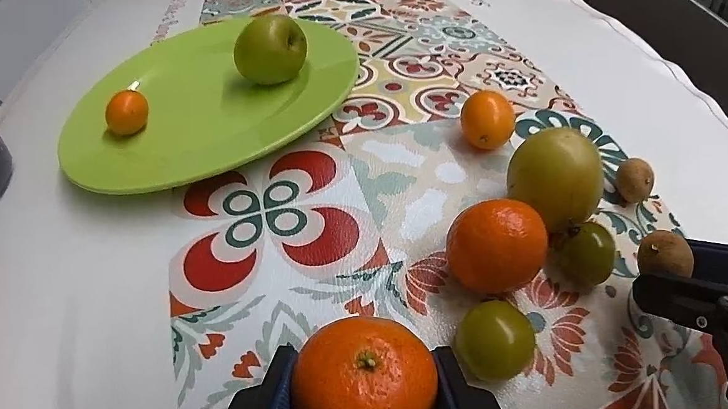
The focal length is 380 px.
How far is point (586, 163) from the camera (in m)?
0.146
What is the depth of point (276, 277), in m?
0.161
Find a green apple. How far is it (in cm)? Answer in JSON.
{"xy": [268, 53], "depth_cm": 20.7}
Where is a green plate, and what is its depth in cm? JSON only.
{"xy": [210, 123], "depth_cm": 21.7}
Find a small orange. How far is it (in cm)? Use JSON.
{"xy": [362, 376], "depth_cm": 9.2}
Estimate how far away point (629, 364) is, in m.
0.136
